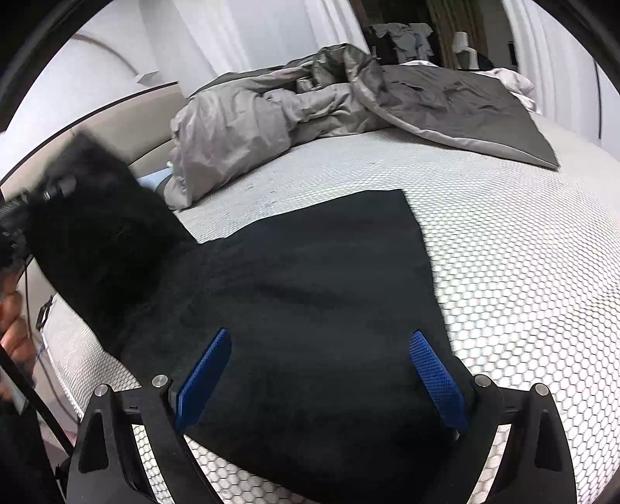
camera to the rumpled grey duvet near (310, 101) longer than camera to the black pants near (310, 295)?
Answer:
yep
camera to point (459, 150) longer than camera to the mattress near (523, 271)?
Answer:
yep
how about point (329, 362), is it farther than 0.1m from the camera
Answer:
yep
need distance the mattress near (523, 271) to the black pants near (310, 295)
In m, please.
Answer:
0.216
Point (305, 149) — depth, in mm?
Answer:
711
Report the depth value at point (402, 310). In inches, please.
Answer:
7.1
